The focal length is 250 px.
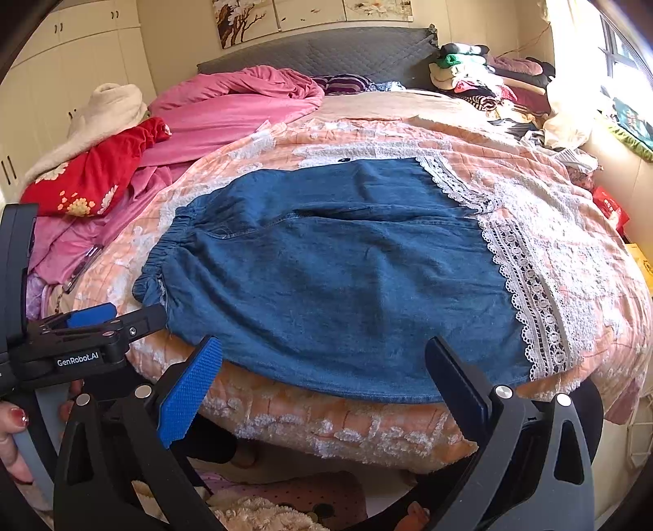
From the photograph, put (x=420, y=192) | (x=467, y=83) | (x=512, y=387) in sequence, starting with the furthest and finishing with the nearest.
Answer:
(x=467, y=83) → (x=420, y=192) → (x=512, y=387)

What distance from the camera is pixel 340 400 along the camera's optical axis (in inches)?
7.59

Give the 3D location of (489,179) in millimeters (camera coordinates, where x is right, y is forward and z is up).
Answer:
(298, 360, 162)

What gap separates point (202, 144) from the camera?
646 millimetres

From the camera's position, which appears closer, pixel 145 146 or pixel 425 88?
pixel 145 146

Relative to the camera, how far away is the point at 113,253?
0.373 m

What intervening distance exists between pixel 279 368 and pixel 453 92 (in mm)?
1902

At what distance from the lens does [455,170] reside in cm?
40.5

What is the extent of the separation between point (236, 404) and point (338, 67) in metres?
2.241

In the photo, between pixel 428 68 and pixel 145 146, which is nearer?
pixel 145 146

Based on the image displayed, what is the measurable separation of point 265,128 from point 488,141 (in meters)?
0.720

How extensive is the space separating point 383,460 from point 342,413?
8.4 cm

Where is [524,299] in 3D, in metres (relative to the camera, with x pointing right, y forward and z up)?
(0.198, 0.188, -0.030)

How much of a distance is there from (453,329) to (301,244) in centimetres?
18.1

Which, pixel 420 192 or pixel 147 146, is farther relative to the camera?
pixel 147 146

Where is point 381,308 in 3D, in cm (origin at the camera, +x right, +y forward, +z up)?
(5.1, 21.6, -3.5)

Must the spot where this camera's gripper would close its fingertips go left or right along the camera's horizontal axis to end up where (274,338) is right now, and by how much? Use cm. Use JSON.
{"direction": "left", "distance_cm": 4.6}

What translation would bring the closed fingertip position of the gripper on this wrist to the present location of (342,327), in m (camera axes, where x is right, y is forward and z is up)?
(0.015, 0.087, -0.015)

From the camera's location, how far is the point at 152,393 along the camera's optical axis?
0.063m

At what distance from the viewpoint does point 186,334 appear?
214 millimetres

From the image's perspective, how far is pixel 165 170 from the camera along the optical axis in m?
0.573

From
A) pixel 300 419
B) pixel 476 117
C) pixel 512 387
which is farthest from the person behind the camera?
pixel 476 117

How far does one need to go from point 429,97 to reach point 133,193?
153.6 cm

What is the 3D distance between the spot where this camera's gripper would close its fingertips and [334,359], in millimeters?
82

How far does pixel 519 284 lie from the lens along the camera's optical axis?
0.201 m

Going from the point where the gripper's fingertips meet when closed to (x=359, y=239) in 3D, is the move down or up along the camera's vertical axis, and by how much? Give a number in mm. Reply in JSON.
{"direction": "up", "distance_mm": 68}

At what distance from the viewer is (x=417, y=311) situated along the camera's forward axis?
210mm
